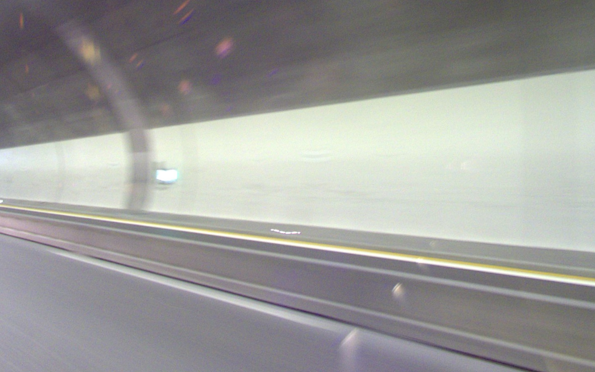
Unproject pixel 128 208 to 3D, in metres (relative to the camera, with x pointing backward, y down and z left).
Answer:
(-15.31, 0.84, 6.50)

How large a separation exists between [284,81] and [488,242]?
19.1 feet

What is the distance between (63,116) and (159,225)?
33.6 feet

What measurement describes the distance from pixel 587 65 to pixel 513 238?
3086 millimetres

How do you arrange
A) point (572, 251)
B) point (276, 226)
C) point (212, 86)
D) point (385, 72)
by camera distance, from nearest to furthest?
1. point (572, 251)
2. point (385, 72)
3. point (276, 226)
4. point (212, 86)

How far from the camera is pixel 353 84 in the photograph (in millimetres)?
9577

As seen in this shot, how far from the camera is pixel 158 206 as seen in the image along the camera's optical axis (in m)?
14.3

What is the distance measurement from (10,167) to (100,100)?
12.6 metres

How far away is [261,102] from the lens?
11258mm

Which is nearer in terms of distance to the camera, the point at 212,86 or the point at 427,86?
the point at 427,86

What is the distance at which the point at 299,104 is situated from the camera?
34.8 feet

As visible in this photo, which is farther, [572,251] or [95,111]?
[95,111]

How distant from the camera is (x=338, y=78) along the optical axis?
9741 mm

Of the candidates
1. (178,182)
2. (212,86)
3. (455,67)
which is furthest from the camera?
(178,182)

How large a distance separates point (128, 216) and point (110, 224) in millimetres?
1634

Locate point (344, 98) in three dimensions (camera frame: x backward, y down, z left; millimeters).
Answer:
(-9847, -2020, -1109)

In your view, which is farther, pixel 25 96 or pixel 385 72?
pixel 25 96

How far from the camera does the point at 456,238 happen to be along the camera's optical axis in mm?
8484

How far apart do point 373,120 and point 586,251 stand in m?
4.53

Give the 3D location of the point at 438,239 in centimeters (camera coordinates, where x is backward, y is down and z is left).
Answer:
(-844, 100, -273)

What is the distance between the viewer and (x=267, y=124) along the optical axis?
37.5 feet

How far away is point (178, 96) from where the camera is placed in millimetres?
12926

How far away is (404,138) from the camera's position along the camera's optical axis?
9300 millimetres
